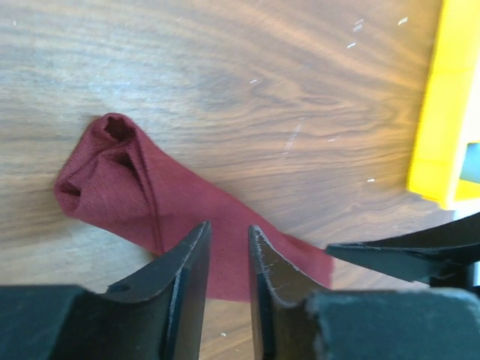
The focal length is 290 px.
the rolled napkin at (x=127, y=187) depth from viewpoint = 16.9 cm.
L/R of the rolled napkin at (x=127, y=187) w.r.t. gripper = Left.
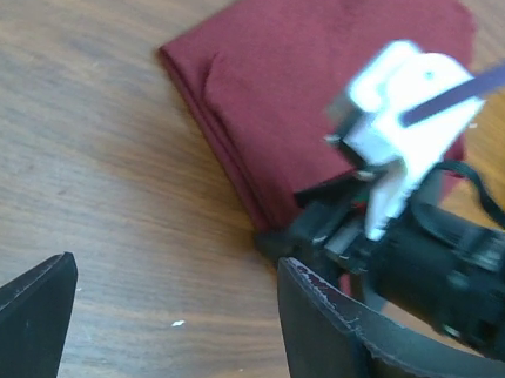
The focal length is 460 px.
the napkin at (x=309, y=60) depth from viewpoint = 35.9 cm.
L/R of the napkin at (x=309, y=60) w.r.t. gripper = Right.
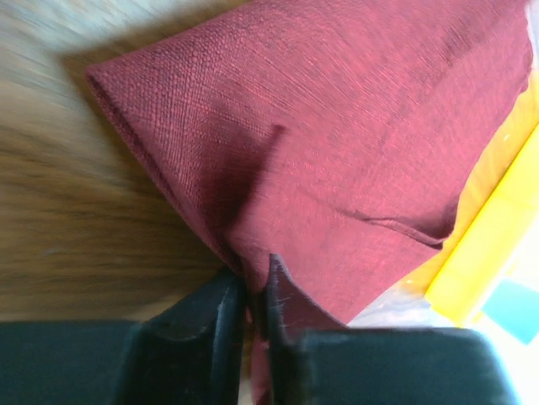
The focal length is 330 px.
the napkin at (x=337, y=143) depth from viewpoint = 15.6 cm.
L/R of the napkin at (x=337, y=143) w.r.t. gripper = Right.
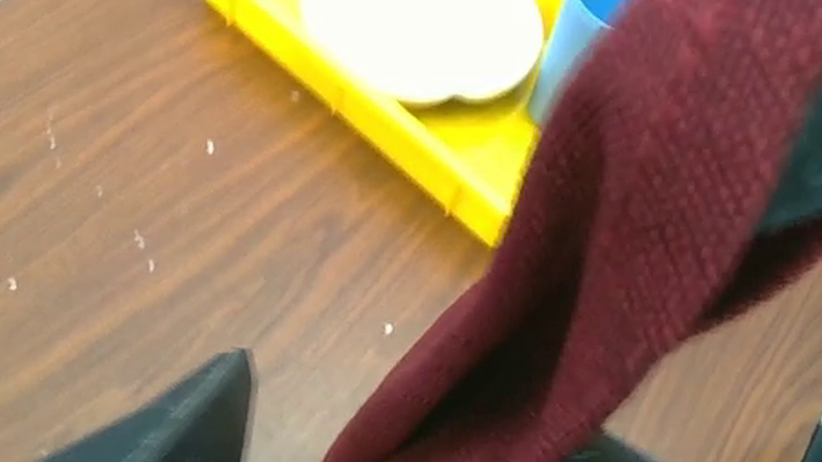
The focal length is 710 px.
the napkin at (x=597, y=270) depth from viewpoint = 6.4 cm.
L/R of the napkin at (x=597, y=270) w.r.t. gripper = Right.
